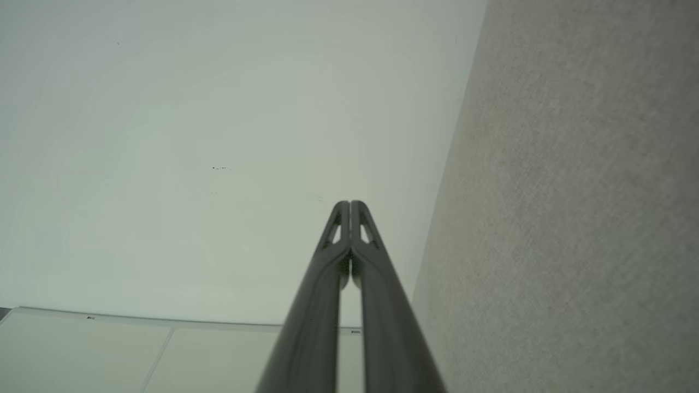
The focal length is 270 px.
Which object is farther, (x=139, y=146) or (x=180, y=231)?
(x=180, y=231)

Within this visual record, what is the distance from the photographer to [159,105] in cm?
56.1

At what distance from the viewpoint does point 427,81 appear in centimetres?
53.3

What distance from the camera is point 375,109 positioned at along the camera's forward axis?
56.9cm

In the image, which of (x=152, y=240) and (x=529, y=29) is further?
(x=152, y=240)

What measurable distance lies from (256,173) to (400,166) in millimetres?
349

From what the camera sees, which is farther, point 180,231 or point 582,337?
point 180,231

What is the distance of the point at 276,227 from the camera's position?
0.725m

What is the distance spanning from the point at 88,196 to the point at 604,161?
98.0 centimetres

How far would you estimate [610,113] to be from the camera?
13.6 centimetres

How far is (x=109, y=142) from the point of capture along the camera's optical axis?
60.1 centimetres

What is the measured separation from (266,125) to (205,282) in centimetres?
56.8

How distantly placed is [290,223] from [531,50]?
62.7cm

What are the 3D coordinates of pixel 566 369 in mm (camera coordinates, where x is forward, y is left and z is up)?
(163, -139, -112)

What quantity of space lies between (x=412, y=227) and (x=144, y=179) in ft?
2.300

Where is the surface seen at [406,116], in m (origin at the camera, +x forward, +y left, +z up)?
(0.573, -0.125, 0.166)

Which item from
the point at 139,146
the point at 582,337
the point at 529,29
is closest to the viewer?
the point at 582,337

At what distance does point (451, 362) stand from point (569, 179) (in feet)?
0.947

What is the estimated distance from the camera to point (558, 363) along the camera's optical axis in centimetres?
16.8

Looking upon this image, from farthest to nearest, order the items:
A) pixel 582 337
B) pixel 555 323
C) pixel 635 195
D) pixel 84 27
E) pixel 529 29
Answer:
1. pixel 84 27
2. pixel 529 29
3. pixel 555 323
4. pixel 582 337
5. pixel 635 195

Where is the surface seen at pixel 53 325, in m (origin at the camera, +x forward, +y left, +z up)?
(0.873, 1.039, -0.465)

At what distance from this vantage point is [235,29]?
1.600ft

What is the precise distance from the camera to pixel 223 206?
69.3 cm
